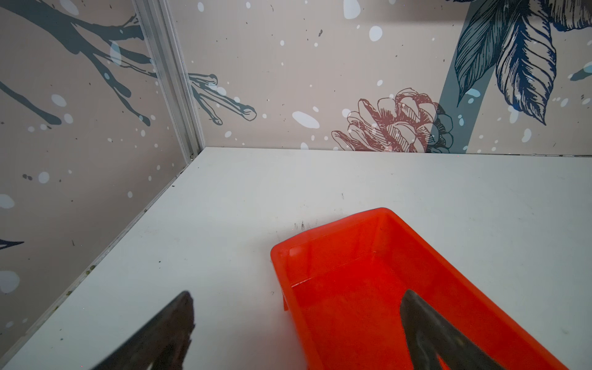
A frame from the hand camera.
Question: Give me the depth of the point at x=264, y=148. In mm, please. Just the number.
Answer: 514

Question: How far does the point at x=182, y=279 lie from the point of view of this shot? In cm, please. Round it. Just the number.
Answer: 23

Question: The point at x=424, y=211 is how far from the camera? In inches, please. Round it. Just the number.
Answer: 12

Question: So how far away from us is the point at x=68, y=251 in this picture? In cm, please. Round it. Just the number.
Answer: 27

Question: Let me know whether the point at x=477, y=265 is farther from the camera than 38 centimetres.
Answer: no

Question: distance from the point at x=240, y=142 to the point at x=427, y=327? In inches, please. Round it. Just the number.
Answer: 19

